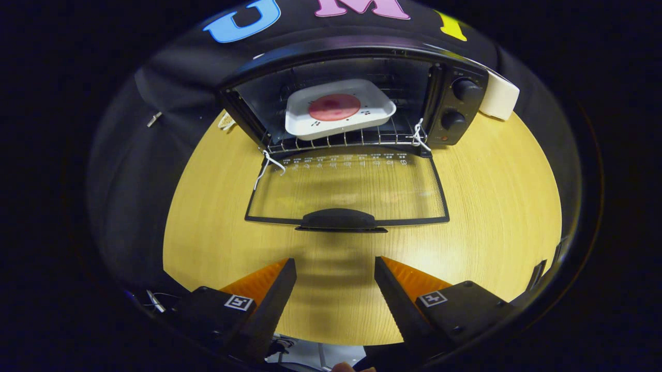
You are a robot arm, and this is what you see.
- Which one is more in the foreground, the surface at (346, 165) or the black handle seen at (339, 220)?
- The black handle seen at (339, 220), I think.
